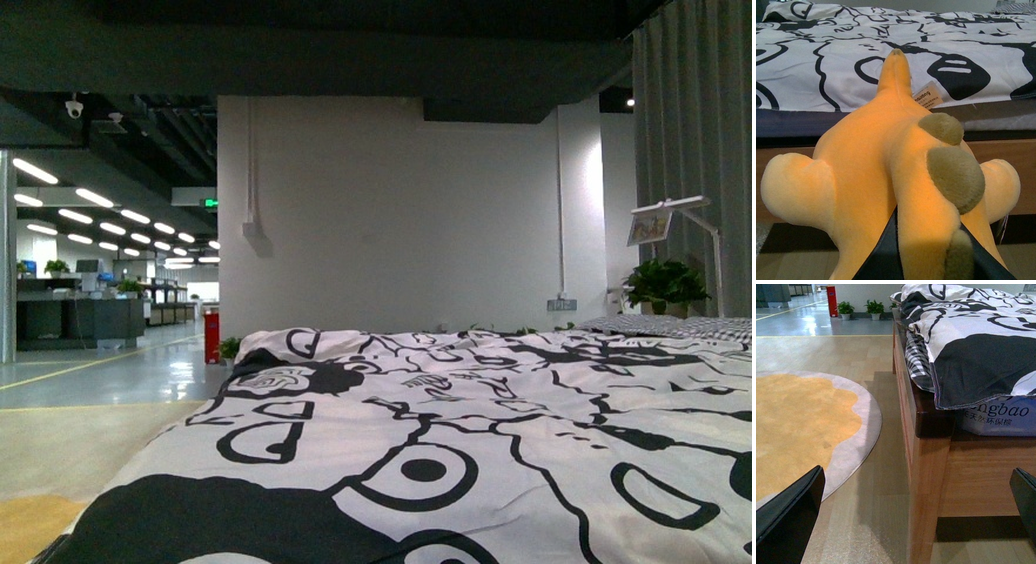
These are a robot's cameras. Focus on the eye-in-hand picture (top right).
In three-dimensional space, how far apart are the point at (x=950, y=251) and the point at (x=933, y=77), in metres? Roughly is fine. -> About 0.26 metres.
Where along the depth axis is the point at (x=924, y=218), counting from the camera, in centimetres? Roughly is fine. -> About 6 centimetres.
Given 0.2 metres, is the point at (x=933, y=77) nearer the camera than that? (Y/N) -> N.
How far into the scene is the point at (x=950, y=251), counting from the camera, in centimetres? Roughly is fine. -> About 6 centimetres.
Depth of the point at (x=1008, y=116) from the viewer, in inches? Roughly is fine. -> About 12 inches.
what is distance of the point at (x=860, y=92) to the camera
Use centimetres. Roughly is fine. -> About 28 centimetres.
